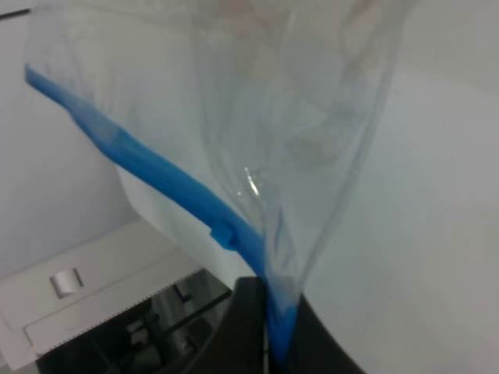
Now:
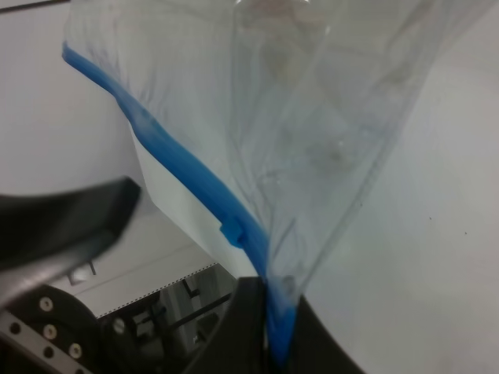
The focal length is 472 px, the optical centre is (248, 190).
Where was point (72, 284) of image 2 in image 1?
[60, 296]
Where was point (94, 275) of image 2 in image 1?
[82, 287]
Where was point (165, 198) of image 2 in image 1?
[149, 206]
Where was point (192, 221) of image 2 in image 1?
[178, 228]
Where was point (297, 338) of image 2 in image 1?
on the gripper
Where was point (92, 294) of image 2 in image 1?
[82, 306]
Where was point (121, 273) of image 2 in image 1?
[110, 284]
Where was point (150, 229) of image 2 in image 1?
[137, 238]
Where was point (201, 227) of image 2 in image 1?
[187, 234]
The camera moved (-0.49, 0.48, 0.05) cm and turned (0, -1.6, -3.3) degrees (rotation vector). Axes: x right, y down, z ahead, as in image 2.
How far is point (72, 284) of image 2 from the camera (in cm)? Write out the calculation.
In image 1: (60, 296)
Lens distortion: small
Corrected for the turn = (60, 296) rotated by (0, 1.6, 3.3) degrees = (69, 284)
Shift in x = 69 - 72 = -3 px, too small to triangulate
Estimated depth ≈ 118.4 cm
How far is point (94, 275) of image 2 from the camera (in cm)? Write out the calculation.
In image 1: (82, 287)
Lens distortion: small
Corrected for the turn = (82, 287) rotated by (0, 1.6, 3.3) degrees = (91, 277)
Shift in x = 91 - 94 = -3 px, too small to triangulate
Estimated depth ≈ 120.6 cm
